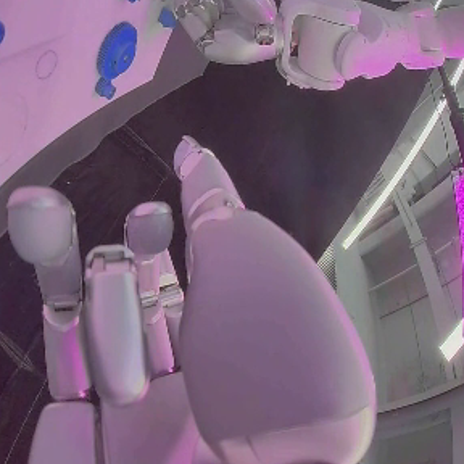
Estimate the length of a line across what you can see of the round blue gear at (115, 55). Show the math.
Actual span ≈ 6.0 cm
Endpoints: (106, 80), (129, 23)
Span in the image = √((129 − 106)² + (80 − 23)²) = 61 px
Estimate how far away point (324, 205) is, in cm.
119.1
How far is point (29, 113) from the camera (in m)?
0.146
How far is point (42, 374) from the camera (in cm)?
49.5
